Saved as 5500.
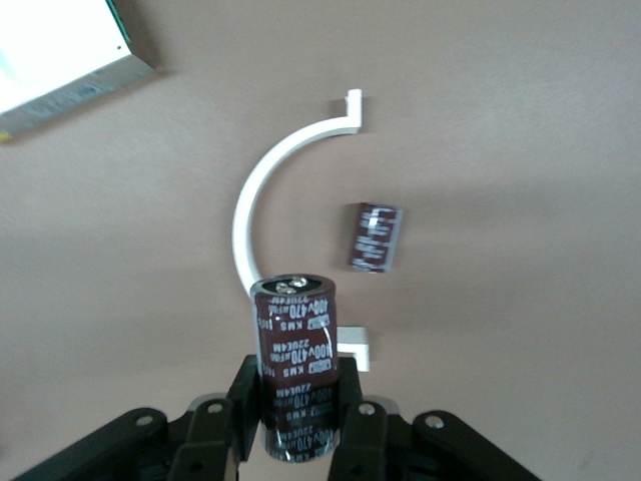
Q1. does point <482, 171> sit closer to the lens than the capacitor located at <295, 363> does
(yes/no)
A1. No

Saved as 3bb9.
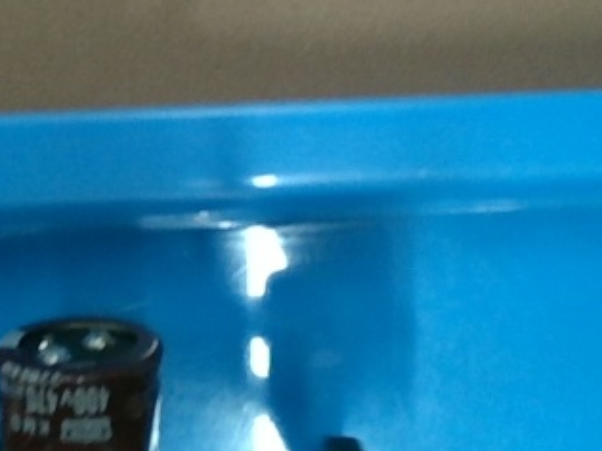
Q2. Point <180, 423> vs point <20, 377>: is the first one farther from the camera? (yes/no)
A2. Yes

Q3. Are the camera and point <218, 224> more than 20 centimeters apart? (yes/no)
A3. No

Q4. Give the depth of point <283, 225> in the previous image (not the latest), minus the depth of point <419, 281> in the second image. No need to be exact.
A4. 14 centimeters

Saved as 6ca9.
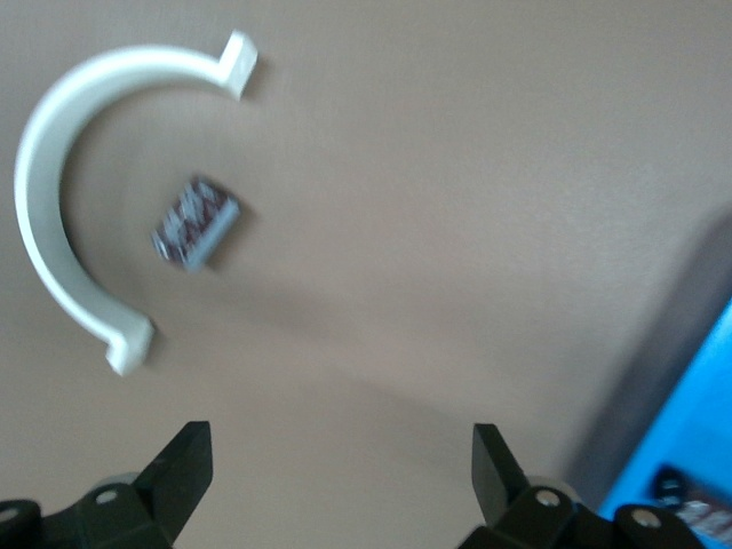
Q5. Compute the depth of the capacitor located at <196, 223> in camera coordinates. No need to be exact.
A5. 24 centimeters

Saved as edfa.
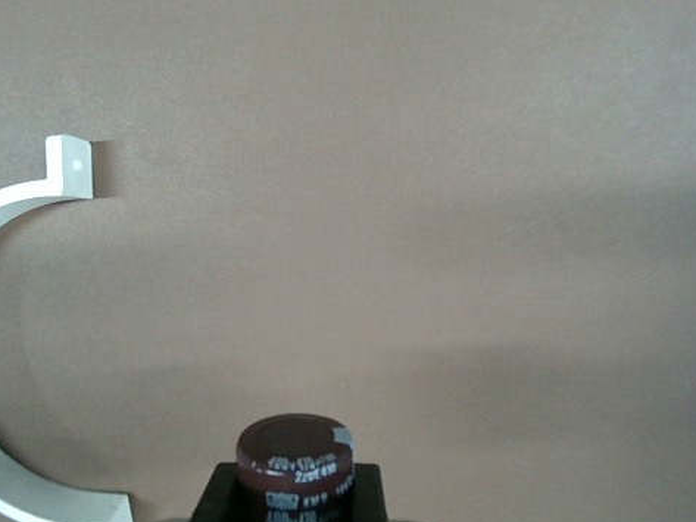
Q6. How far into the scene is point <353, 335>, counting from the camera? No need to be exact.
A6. 26 centimeters

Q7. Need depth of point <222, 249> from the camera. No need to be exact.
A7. 26 centimeters

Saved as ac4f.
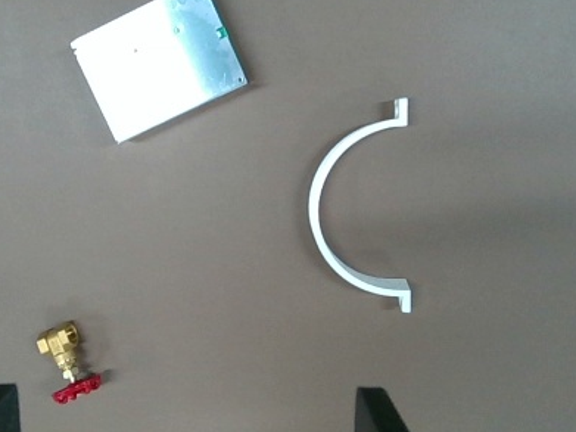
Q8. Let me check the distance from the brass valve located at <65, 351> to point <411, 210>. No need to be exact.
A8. 37 centimeters

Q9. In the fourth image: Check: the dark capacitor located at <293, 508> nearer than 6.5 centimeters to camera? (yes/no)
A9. No

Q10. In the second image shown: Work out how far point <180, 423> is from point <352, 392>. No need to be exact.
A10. 4 centimeters

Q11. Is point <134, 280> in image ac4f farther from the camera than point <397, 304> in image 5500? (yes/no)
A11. Yes

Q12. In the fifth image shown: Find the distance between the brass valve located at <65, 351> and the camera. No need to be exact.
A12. 56 centimeters

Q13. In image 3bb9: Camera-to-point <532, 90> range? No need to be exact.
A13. 15 centimeters

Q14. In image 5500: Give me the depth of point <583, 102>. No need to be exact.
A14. 28 centimeters

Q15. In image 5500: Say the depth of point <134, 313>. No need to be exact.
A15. 30 centimeters

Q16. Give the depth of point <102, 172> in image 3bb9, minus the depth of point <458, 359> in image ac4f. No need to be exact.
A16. -49 centimeters

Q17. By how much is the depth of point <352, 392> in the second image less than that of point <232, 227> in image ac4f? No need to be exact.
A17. 40 centimeters

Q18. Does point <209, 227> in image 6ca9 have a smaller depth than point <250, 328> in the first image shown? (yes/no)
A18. Yes

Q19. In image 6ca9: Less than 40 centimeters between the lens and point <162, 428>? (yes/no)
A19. Yes

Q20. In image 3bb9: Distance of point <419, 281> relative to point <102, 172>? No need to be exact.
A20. 7 centimeters

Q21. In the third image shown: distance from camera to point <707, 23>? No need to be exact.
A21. 24 centimeters

